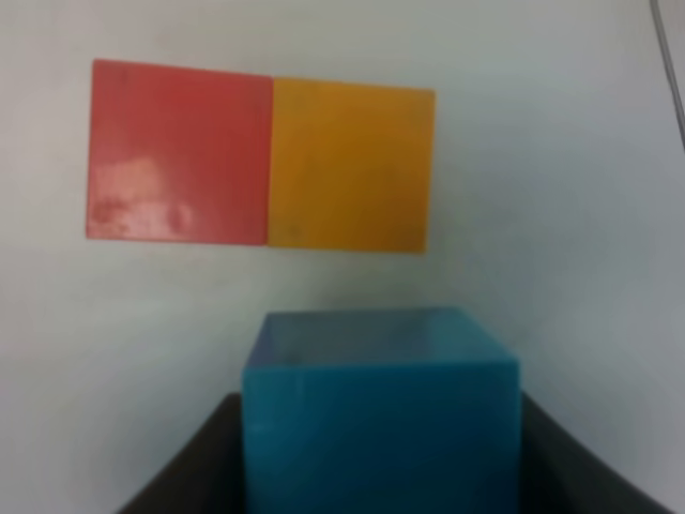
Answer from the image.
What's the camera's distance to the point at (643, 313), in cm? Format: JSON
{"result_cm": 21.2}
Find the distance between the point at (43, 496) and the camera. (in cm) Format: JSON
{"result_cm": 8.6}
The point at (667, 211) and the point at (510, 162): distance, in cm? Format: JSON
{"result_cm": 5.5}
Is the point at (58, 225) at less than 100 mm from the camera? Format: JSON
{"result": false}
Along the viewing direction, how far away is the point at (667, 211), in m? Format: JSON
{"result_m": 0.211}
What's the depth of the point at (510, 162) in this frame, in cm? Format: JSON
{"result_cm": 20.3}
